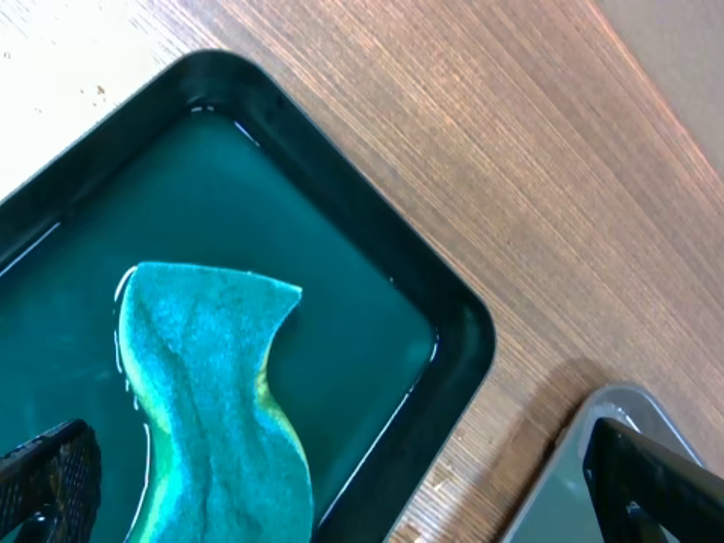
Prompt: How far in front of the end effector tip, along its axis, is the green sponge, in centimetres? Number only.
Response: 8.9

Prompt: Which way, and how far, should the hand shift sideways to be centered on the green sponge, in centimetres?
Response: 5.2 left

